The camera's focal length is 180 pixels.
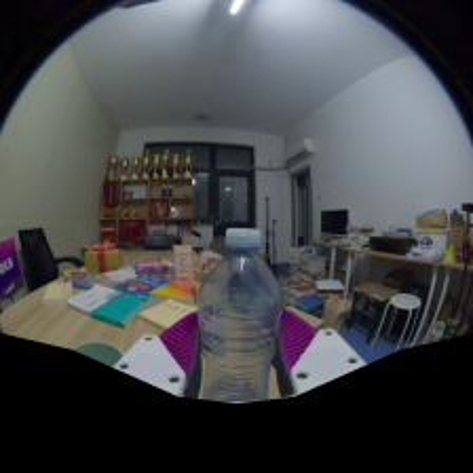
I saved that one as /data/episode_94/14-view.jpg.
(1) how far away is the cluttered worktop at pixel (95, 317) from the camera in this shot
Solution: 0.35 metres.
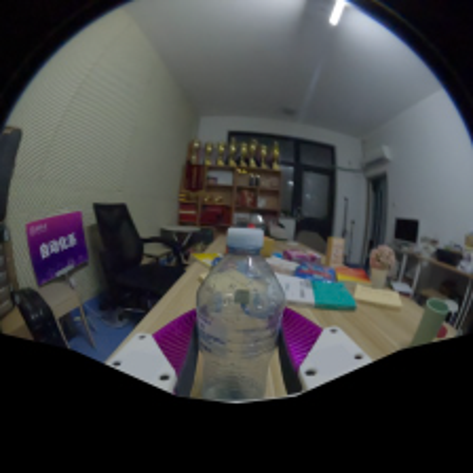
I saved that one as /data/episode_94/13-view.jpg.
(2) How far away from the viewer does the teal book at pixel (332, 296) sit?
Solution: 0.48 metres.
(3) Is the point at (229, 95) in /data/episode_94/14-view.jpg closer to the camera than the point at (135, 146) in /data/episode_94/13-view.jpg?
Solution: No.
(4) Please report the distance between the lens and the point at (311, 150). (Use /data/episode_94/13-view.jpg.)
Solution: 3.42 metres.
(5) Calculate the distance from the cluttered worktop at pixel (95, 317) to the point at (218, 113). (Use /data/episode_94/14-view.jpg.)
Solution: 3.57 metres.
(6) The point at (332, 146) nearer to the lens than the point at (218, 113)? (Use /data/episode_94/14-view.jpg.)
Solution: Yes.
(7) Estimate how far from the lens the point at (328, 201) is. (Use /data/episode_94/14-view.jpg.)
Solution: 2.67 metres.
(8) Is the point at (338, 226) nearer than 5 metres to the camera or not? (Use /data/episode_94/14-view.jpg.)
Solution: Yes.
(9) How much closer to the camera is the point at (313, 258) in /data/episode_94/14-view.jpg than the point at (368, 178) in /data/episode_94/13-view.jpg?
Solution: 1.11 metres.
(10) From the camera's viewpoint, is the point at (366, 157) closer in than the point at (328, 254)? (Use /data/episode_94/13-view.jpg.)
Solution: No.
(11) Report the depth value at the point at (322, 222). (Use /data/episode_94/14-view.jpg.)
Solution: 2.76 metres.
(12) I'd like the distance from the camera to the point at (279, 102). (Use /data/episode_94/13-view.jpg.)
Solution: 2.60 metres.
